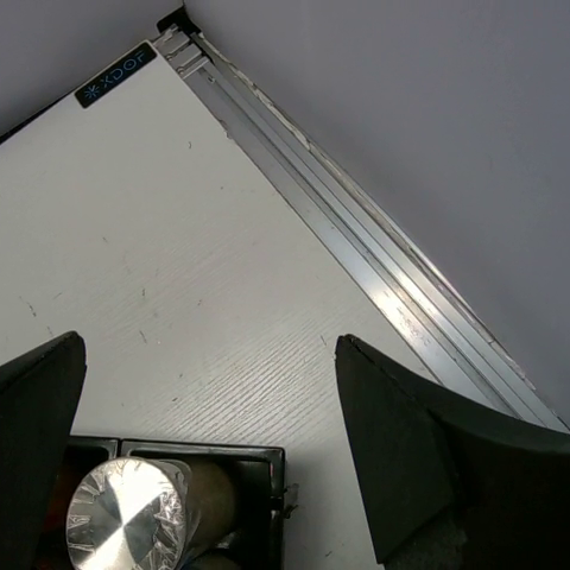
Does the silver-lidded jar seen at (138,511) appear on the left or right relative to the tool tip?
Left
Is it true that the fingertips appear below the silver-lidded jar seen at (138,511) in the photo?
No
